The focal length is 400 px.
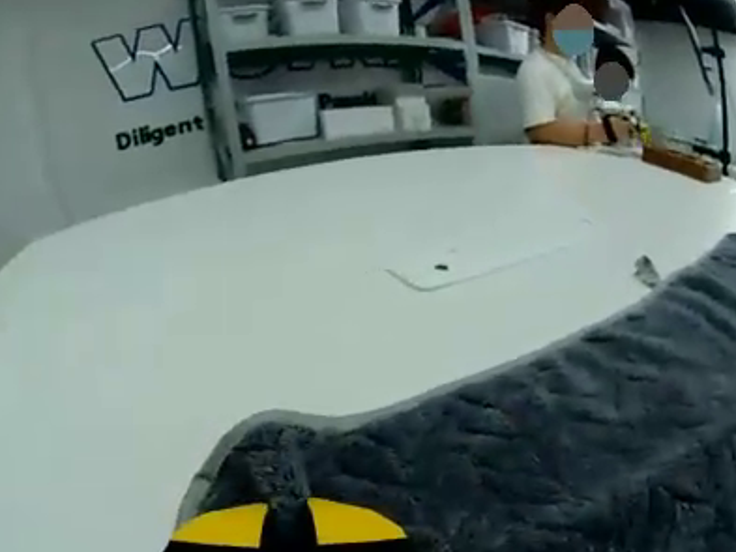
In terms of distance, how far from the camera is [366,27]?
73.04 inches

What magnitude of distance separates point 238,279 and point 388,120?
7.528 feet

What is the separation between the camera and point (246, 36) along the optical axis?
170.9 cm

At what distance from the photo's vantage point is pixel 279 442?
123 mm

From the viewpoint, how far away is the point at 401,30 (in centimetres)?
254.6

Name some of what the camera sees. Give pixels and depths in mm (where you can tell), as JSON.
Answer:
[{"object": "grey towel", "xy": [615, 461]}, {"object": "white bench", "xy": [242, 292], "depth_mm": 271}]

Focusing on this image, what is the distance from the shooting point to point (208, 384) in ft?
0.582

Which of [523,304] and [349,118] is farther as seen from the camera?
[349,118]

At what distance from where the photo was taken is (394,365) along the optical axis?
187mm

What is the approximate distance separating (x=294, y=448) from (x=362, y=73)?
2.858m

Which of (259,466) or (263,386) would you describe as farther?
(263,386)

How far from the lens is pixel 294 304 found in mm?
250

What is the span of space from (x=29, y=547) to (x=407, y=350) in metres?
0.195

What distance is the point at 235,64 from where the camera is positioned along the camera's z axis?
2.114 m

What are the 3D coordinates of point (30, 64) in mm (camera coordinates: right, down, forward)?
(-1759, -1315, 1388)

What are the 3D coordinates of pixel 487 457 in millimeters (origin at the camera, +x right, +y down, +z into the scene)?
(43, 59, 120)

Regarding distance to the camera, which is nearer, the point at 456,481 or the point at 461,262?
the point at 456,481

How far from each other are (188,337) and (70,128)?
7.651 feet
